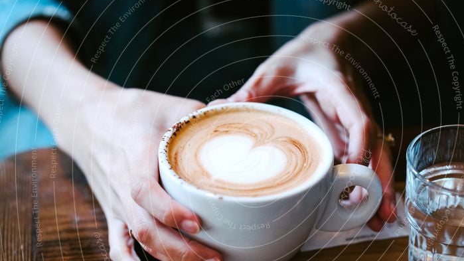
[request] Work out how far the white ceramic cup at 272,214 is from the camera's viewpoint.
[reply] The estimated depth of the white ceramic cup at 272,214 from the camera is 19.2 in.
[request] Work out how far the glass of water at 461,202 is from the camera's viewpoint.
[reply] The estimated depth of the glass of water at 461,202 from the camera is 20.4 in.
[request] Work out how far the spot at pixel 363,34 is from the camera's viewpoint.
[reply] The estimated depth of the spot at pixel 363,34 from the camera is 27.5 in.
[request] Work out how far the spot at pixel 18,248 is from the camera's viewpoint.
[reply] The estimated depth of the spot at pixel 18,248 from the camera is 22.8 in.
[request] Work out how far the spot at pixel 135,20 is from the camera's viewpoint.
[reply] The estimated depth of the spot at pixel 135,20 from the camera is 27.3 in.
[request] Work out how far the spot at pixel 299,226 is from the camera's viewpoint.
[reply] The estimated depth of the spot at pixel 299,226 from the camera is 19.9 in.
